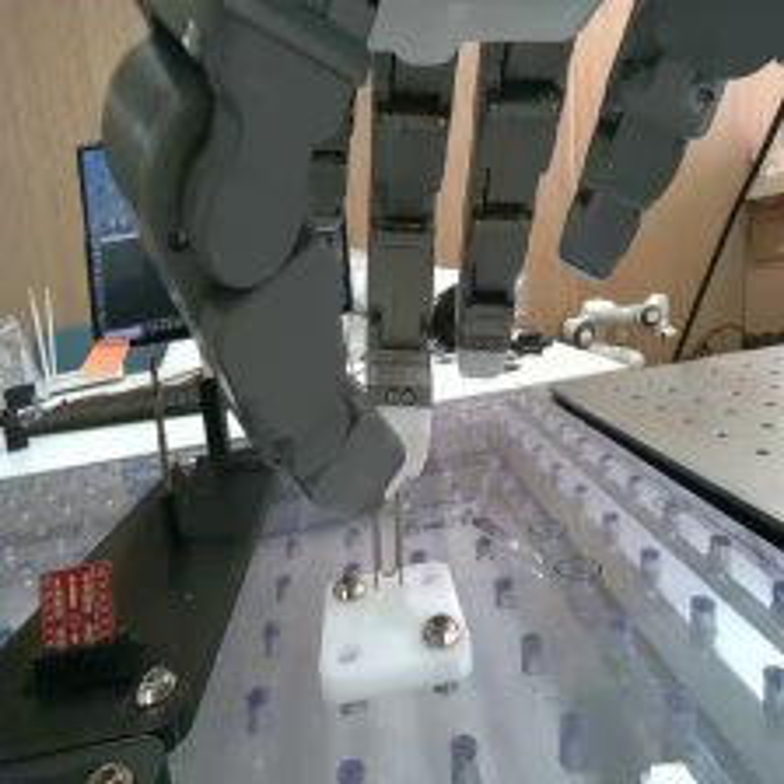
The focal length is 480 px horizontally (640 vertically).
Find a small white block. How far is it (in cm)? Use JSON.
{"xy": [393, 659], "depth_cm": 12.3}
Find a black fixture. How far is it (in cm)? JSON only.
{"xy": [194, 568], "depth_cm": 17.8}
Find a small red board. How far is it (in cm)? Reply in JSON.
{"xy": [78, 607], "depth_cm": 13.4}
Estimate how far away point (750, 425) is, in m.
0.247
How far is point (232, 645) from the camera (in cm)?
14.7
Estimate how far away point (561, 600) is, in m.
0.146
